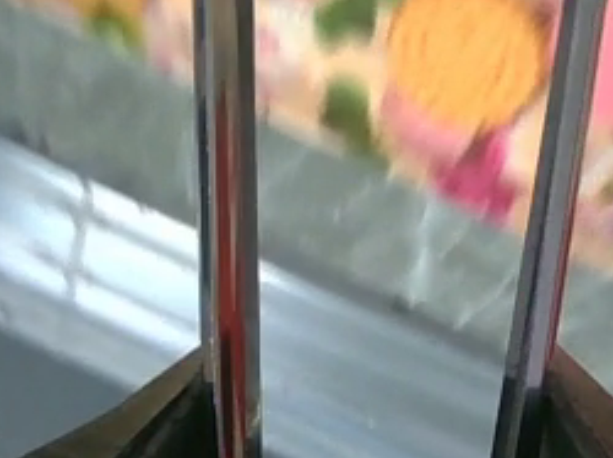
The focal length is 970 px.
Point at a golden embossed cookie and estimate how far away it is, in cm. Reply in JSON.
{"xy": [464, 40], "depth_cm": 28.3}
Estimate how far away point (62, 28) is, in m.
0.33
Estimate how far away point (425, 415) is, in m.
0.38
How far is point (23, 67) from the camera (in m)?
0.35
